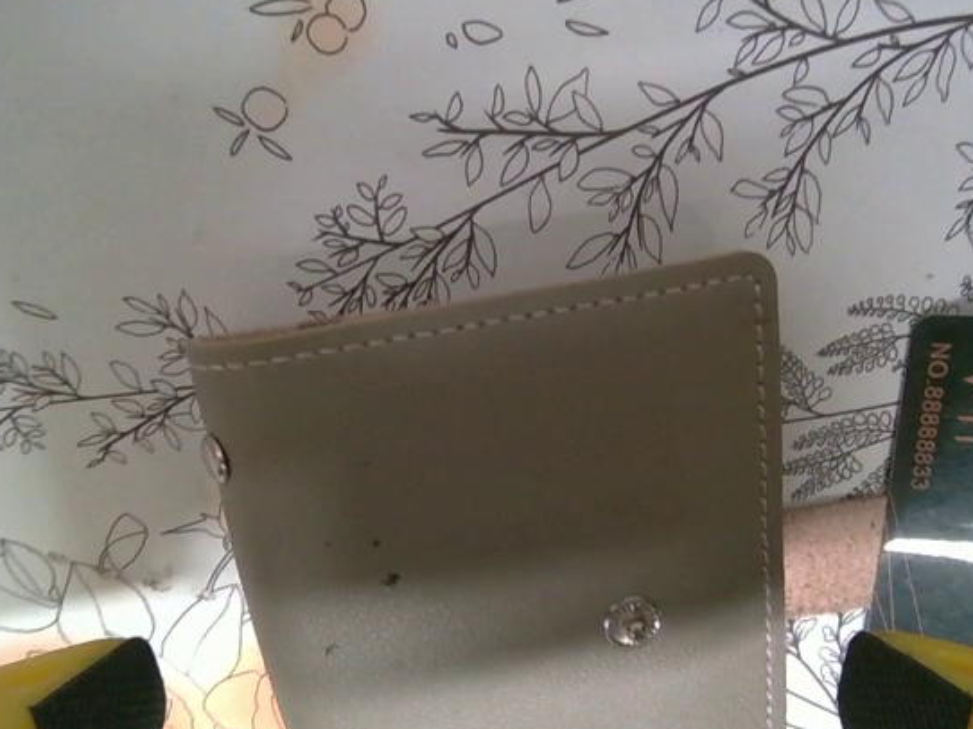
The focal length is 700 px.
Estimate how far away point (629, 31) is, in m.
0.094
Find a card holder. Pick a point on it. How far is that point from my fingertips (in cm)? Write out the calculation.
Where the fingertips would meet: pixel (498, 668), depth ≈ 9.4 cm
Card holder: pixel (498, 519), depth ≈ 9.9 cm
Ahead = object depth - fingertip depth = 9.9 - 9.4 = 0.5 cm
Right of the fingertips ≈ 0.0 cm
Down from the fingertips ≈ -1.9 cm
Distance = sqrt(ahead^2 + right^2 + down^2) = sqrt(0.5^2 + 0.0^2 + (-1.9)^2) = 2.0 cm
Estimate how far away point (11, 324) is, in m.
0.100
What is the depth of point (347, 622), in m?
0.101
